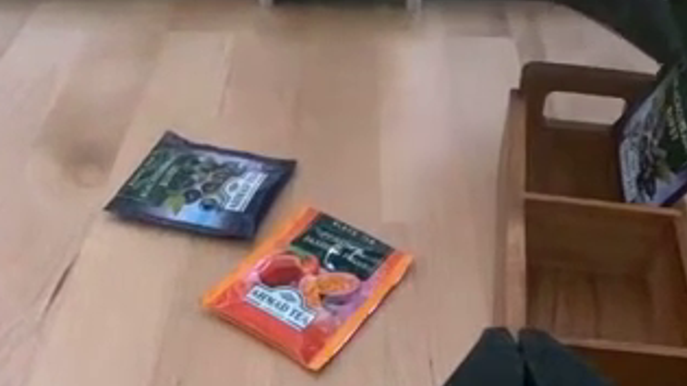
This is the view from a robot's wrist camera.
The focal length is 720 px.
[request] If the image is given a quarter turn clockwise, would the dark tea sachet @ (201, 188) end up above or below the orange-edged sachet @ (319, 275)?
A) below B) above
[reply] B
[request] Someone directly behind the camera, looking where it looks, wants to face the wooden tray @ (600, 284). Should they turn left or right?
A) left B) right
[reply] B
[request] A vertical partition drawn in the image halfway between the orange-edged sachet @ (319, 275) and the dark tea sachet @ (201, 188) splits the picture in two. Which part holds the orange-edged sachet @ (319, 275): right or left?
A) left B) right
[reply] B
